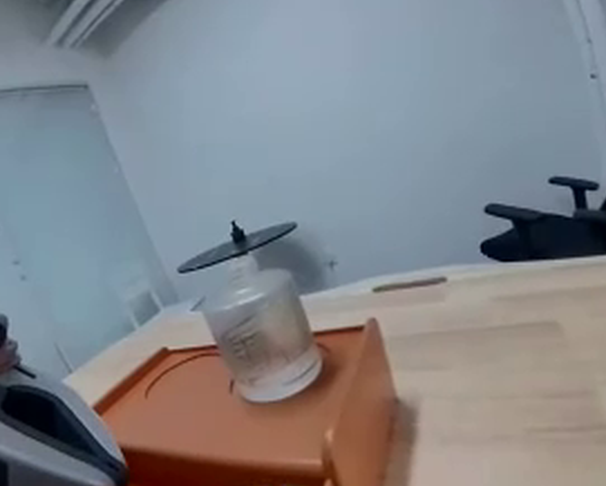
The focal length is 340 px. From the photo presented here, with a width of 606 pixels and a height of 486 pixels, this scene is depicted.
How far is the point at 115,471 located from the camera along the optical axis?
0.428 feet

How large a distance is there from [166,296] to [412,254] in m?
1.986

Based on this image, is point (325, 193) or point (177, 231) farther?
point (177, 231)

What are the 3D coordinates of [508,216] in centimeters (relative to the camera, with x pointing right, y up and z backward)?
(76.3, 12.4, -119.5)

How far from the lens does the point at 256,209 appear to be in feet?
7.959

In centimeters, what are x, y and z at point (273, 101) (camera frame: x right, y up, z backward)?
(-17.6, 91.4, -218.5)

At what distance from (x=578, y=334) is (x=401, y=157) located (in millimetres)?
1850

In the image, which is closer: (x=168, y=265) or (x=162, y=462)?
(x=162, y=462)

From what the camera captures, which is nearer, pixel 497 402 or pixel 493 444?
pixel 493 444

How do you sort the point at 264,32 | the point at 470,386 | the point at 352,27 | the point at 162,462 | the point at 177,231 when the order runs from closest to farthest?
the point at 162,462 < the point at 470,386 < the point at 352,27 < the point at 264,32 < the point at 177,231

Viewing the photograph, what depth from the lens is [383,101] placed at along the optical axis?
1.950 meters

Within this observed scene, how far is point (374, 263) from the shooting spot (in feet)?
7.391

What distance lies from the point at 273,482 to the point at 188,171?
260.5 centimetres

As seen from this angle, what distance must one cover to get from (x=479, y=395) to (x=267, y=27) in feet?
7.819

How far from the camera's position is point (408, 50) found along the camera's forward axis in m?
1.821

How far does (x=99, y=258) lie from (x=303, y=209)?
1.527 meters

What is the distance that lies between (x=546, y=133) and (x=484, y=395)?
196.4 centimetres

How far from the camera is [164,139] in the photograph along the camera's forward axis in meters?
2.524

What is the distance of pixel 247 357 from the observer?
204 millimetres

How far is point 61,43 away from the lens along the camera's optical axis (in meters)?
2.245

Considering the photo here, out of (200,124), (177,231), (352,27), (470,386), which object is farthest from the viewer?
(177,231)

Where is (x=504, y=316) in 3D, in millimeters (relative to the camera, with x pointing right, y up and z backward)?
(227, -74, -347)

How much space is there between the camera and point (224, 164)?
2413 mm
